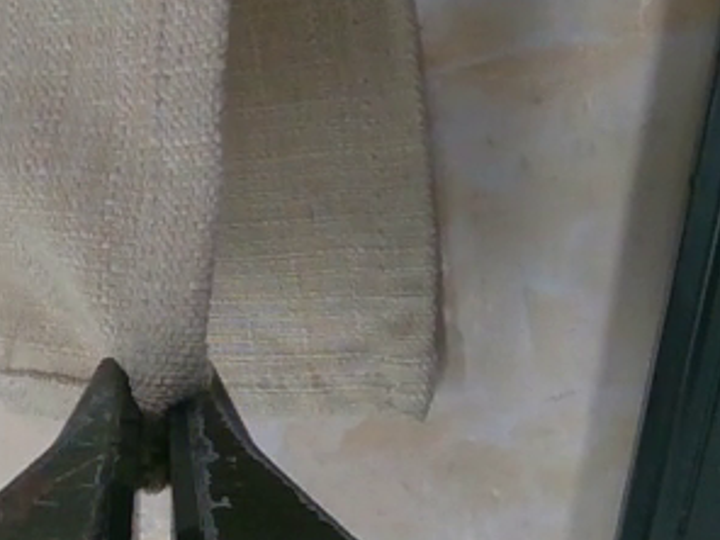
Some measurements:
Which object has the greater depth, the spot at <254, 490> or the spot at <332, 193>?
The spot at <332, 193> is more distant.

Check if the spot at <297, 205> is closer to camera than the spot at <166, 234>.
nope

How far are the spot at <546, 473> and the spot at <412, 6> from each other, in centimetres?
About 8.1cm.

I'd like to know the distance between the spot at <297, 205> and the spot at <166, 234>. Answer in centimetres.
Straight line: 3.8cm.

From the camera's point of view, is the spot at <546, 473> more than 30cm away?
nope

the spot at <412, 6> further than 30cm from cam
nope

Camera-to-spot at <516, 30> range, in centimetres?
The spot at <516, 30> sits about 15.4cm away.

